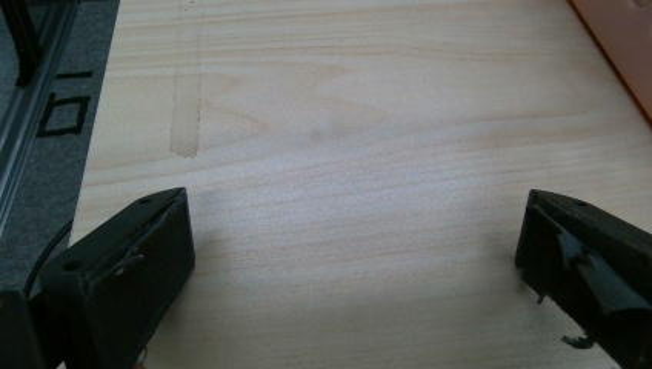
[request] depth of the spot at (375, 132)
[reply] 11.5 centimeters.
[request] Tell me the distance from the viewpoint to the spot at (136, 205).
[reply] 7.5 centimeters.
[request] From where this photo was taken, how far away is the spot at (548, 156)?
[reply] 11.1 centimeters.
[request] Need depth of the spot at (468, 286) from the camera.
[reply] 9.4 centimeters.
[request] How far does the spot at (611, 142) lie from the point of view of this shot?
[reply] 11.4 centimeters.
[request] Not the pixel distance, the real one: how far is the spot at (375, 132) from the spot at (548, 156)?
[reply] 5.8 centimeters.
